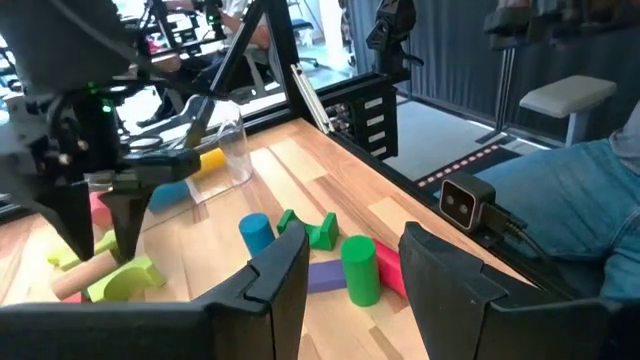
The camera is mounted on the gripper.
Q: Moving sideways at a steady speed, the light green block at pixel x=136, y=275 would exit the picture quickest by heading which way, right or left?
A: left
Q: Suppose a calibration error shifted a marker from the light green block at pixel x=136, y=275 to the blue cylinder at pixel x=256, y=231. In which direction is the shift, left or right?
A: right
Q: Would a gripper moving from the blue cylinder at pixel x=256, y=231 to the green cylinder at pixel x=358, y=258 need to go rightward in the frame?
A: yes
